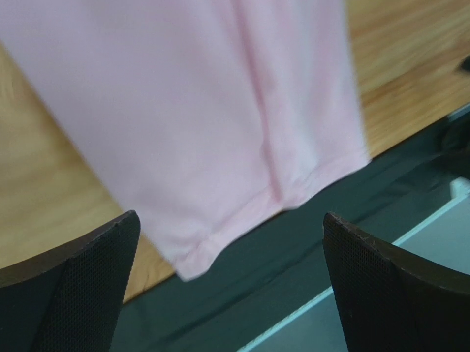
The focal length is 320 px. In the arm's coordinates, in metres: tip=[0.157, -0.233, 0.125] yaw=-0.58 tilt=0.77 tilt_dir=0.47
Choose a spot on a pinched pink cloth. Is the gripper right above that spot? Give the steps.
Pinched pink cloth: pixel (195, 88)
Where the gripper would land: (167, 172)
Gap right in the image ≈ 0.023 m
Gap up in the image ≈ 0.064 m
Image right, in the arm's axes = (cos(yaw), sin(yaw)) = (cos(-0.58), sin(-0.58)) = (0.836, -0.548)
Image up, in the arm's axes = (-sin(yaw), cos(yaw)) = (0.548, 0.836)
Move = gap right · image right + gap up · image up = 0.023 · (0.836, -0.548) + 0.064 · (0.548, 0.836) = (0.054, 0.041) m
New position = tip + move = (0.157, -0.233) + (0.054, 0.041) = (0.211, -0.192) m
Distance to move = √(0.054² + 0.041²) = 0.068 m
Lined up (within 0.02 m)? 0.068 ≥ 0.02, so no
